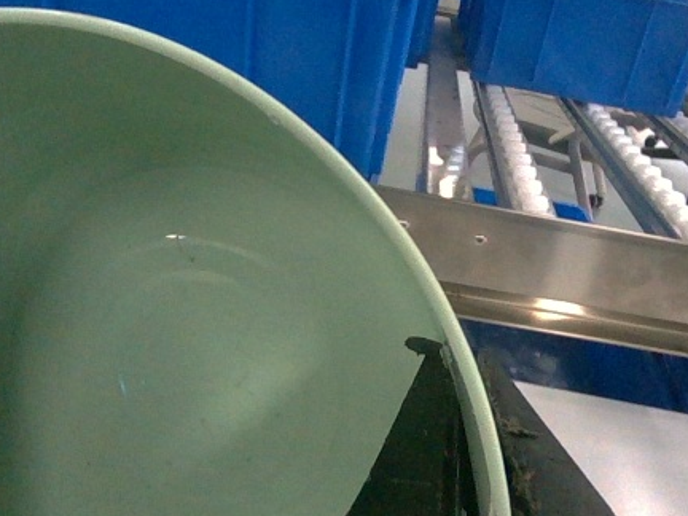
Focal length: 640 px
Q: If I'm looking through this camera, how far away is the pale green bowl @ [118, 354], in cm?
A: ~12.6cm
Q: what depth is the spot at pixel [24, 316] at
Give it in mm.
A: ~125mm
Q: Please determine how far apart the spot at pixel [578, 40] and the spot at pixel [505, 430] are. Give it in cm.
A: ~88.7cm
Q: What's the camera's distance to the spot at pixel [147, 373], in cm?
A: ~12.6cm
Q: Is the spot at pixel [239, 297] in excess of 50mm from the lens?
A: yes
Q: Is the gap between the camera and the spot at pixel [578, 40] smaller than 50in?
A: yes
